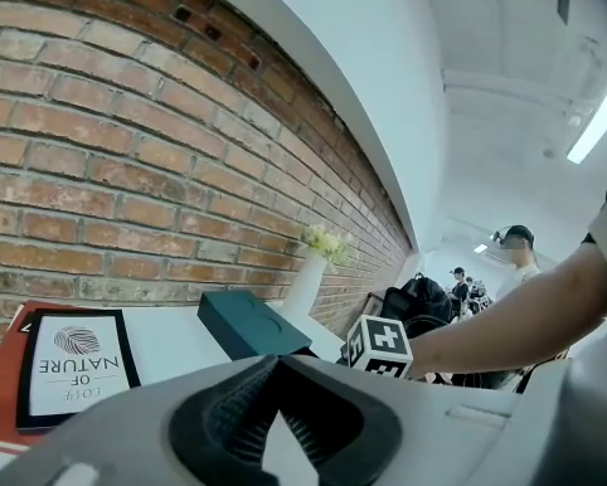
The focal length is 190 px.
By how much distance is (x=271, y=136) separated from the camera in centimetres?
46.3

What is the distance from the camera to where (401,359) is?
19.3cm

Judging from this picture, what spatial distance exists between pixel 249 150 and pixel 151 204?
0.257 meters

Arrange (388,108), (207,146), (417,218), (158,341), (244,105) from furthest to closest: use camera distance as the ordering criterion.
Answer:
(417,218), (388,108), (244,105), (207,146), (158,341)

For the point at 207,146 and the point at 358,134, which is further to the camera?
the point at 358,134

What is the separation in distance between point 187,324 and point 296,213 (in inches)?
18.07

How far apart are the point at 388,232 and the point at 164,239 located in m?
1.535

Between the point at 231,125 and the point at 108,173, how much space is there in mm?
267

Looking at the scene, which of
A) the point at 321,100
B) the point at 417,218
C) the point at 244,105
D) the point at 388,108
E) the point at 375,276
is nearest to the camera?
the point at 244,105

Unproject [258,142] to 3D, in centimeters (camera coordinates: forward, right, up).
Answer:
(44.1, -10.4, 25.1)

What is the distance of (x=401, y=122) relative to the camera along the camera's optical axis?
71.9 centimetres

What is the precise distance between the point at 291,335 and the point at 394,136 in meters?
0.805

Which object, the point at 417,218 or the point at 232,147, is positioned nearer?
the point at 232,147

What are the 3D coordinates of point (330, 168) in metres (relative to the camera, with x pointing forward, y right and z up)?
(0.688, 0.102, 0.274)

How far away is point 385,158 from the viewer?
2.353 ft

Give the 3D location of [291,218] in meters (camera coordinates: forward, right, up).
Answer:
(0.616, -0.038, 0.080)

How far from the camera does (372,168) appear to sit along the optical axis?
0.940 meters

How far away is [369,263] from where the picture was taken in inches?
55.82

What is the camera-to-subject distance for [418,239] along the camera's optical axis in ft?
6.686

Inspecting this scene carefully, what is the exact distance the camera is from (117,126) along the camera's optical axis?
0.210 m

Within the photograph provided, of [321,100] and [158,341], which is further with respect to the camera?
[321,100]

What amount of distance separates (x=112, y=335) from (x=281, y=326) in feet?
1.069

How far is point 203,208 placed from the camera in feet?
1.269
